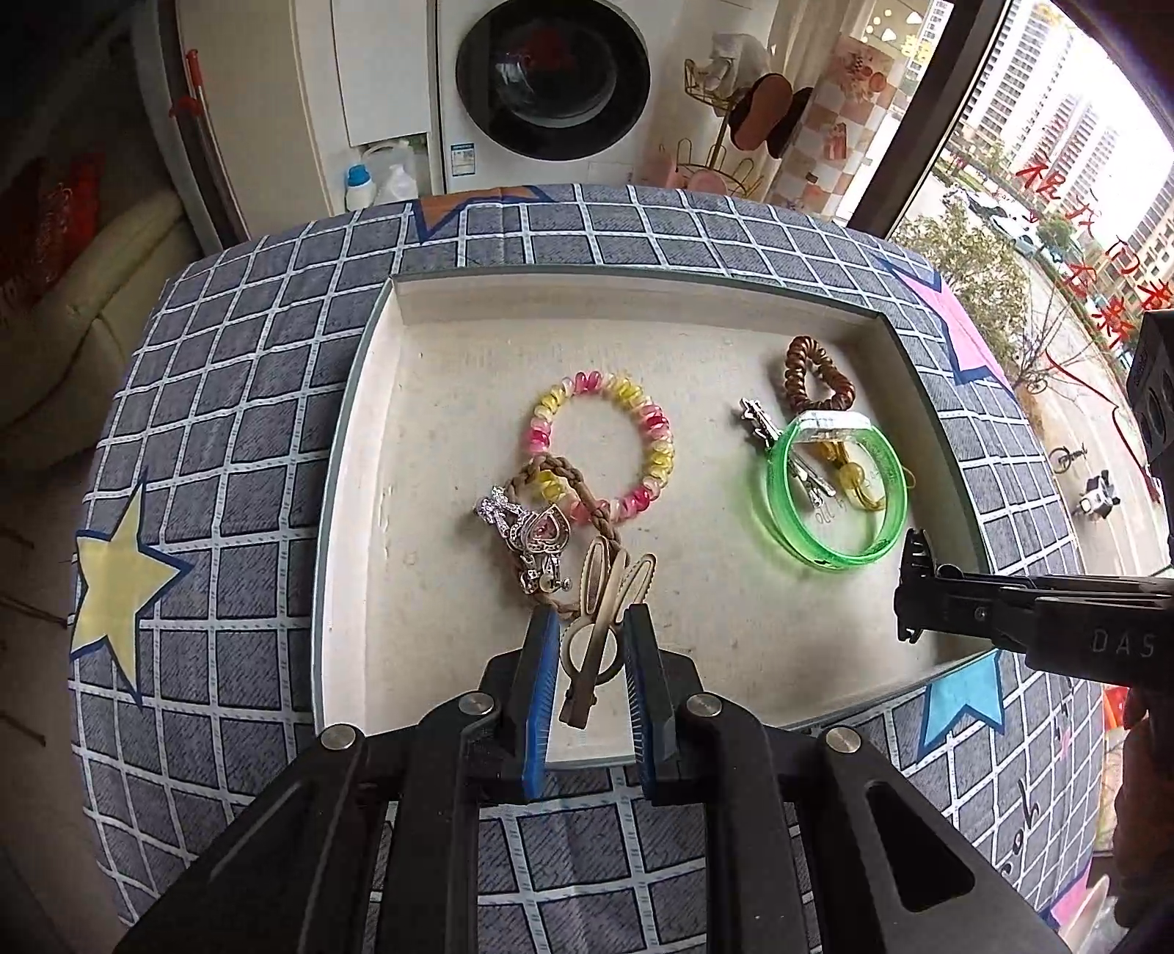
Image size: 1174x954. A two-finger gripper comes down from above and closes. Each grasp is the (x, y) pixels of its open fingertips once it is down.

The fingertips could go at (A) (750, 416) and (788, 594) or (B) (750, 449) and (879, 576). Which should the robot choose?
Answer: B

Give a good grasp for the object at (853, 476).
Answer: [[776, 421], [882, 574]]

